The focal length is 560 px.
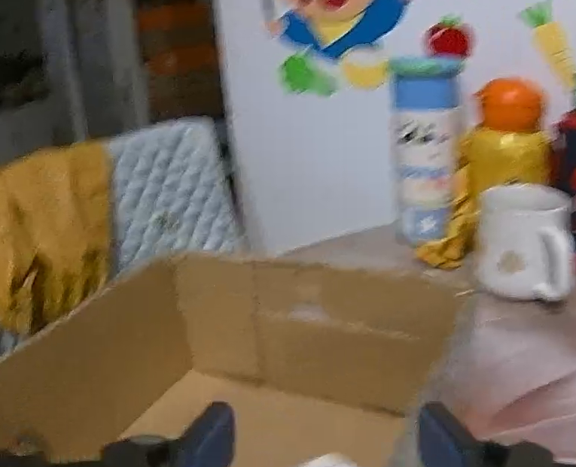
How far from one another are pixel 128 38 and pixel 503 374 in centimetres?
278.8

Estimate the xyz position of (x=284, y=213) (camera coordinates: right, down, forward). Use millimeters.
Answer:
(-5, -29, 829)

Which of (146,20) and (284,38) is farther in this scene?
(146,20)

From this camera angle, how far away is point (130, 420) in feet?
1.184

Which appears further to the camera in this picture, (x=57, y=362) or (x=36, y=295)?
(x=36, y=295)

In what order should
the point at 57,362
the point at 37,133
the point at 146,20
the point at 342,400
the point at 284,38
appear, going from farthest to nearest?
1. the point at 37,133
2. the point at 146,20
3. the point at 284,38
4. the point at 342,400
5. the point at 57,362

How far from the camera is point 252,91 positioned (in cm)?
78.8

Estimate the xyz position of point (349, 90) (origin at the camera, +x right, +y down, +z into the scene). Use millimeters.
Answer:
(76, -183, 696)

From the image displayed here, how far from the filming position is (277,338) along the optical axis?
366 millimetres

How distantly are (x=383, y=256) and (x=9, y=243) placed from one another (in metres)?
0.389

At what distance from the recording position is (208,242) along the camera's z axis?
28.97 inches

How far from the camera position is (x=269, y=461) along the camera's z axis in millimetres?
319

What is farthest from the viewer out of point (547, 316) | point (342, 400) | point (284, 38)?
point (284, 38)

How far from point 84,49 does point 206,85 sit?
2.440ft

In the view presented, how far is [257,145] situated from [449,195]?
34.5 cm

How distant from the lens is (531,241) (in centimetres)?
43.7

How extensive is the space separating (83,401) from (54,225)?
0.295 meters

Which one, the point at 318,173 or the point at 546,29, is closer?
the point at 546,29

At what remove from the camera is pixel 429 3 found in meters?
0.589

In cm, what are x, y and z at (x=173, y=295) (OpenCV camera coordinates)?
(-8.1, 4.2, 38.7)

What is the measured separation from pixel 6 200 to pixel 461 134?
0.479 m

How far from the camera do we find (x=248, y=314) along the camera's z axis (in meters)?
0.370

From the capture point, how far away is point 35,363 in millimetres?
286
